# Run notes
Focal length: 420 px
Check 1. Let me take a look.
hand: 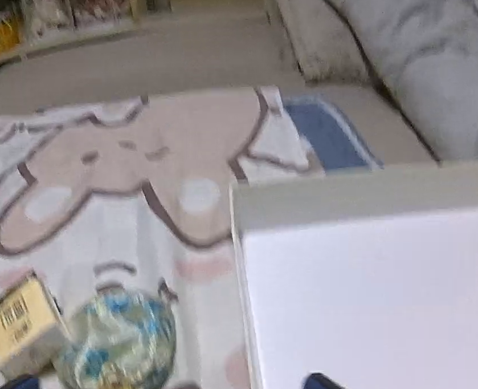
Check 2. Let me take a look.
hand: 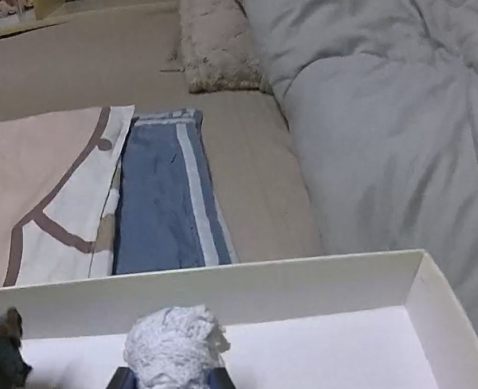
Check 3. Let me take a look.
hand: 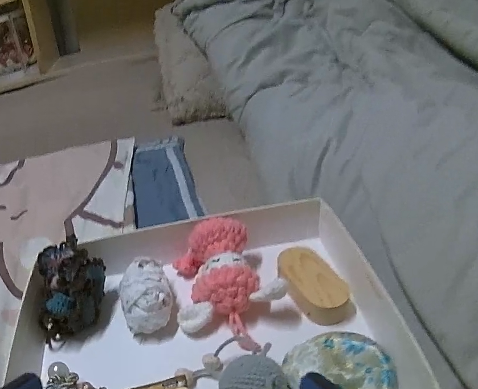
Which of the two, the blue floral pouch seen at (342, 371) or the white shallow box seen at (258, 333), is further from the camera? The white shallow box
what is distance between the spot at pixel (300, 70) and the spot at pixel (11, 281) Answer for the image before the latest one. About 36.1 centimeters
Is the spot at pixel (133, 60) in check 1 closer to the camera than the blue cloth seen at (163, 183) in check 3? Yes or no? No
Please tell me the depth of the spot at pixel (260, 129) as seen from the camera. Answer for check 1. About 51.7 centimeters
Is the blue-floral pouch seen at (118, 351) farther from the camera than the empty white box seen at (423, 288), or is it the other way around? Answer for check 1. The empty white box
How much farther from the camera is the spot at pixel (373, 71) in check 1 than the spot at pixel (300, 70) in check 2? 27.9 centimeters
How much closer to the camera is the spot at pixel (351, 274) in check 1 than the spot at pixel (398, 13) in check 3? 36.5 centimeters
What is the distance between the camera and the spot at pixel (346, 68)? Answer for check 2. About 41.7 centimeters
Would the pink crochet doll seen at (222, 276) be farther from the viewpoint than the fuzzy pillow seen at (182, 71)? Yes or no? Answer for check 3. No
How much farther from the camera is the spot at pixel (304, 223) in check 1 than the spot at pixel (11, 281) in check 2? 8.4 centimeters
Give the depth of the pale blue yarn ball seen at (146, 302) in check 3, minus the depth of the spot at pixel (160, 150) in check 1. -15.5 centimeters
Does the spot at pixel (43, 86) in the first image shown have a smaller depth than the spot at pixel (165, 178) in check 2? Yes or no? No
